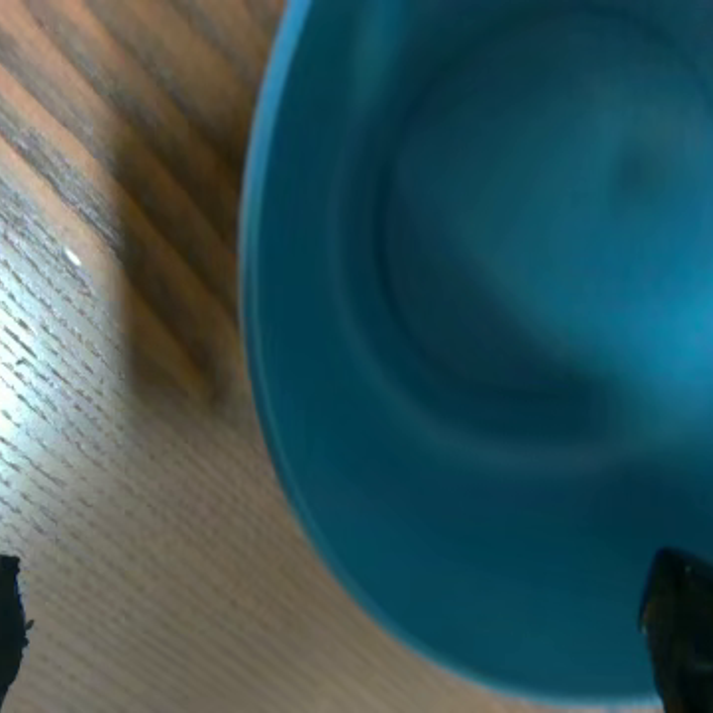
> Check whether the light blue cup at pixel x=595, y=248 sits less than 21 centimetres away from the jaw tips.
yes
